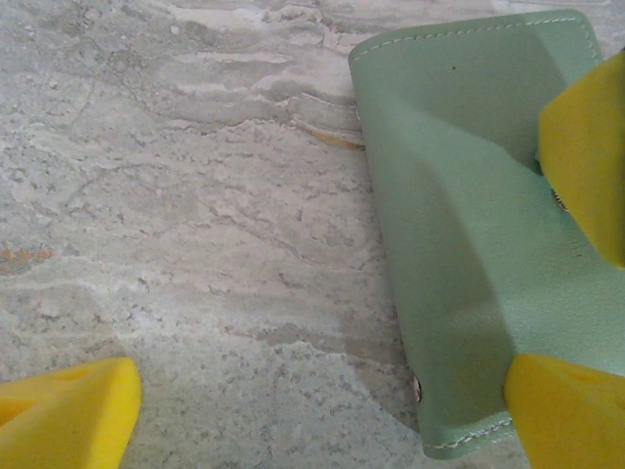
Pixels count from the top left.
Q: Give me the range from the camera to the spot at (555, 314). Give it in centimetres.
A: 9.3 cm
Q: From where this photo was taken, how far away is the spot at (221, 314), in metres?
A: 0.100 m
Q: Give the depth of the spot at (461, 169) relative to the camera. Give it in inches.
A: 3.7 in
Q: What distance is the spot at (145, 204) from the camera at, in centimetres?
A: 10.3 cm
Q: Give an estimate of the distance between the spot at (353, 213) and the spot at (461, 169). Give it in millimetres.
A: 31 mm
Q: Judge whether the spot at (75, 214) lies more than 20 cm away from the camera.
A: no
